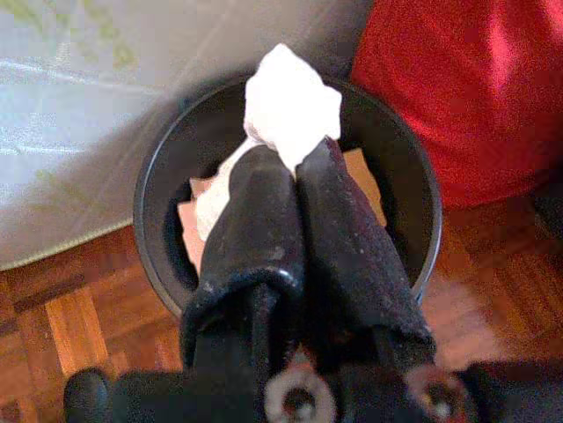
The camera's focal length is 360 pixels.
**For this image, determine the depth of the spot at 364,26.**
About 40.1 cm from the camera.

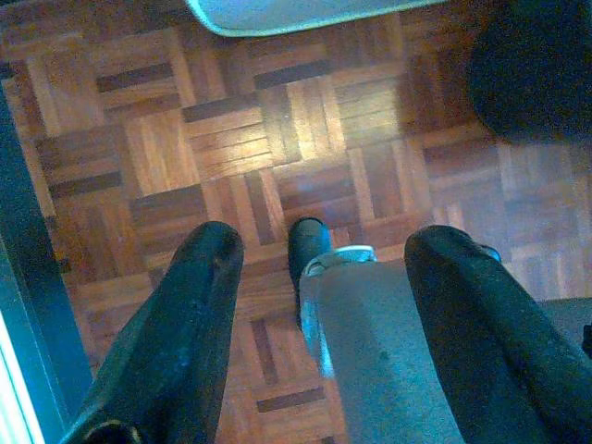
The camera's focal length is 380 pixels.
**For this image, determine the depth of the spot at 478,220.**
About 65.0 cm from the camera.

